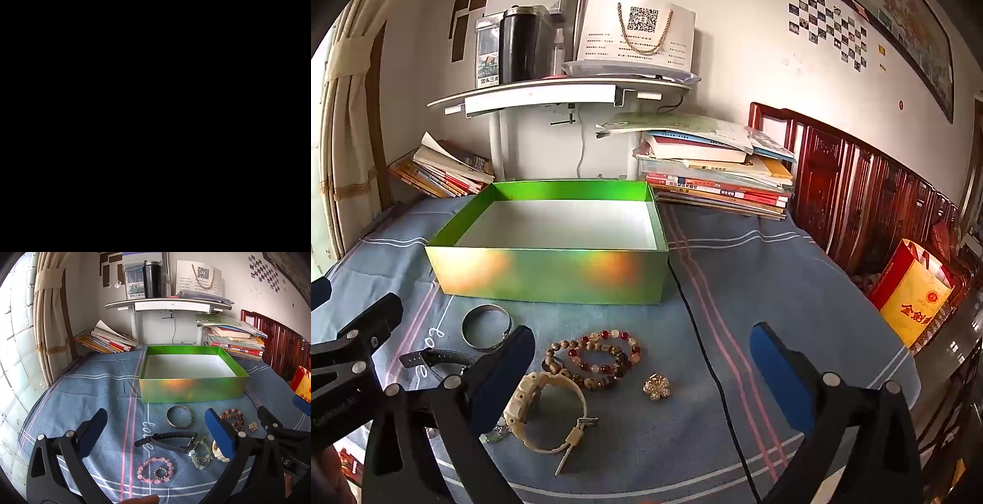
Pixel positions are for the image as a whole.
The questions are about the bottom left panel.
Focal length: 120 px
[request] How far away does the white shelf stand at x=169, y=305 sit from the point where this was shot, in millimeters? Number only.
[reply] 325
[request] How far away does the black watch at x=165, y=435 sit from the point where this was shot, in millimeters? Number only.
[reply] 202
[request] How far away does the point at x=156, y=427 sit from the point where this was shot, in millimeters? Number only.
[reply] 229
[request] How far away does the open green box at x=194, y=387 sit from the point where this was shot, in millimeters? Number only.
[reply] 254
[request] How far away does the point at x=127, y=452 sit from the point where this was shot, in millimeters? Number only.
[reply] 180
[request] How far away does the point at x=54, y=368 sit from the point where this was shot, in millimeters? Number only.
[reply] 366
